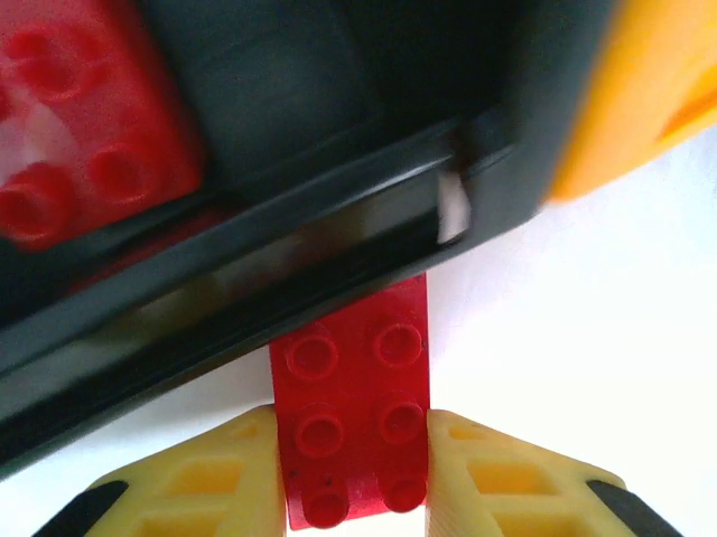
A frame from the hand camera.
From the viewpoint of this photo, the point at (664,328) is 117 mm away.
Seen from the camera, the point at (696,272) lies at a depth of 115 mm.
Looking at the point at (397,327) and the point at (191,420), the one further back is the point at (191,420).
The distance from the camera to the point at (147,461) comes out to 68 mm.
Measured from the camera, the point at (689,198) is 111 mm away.
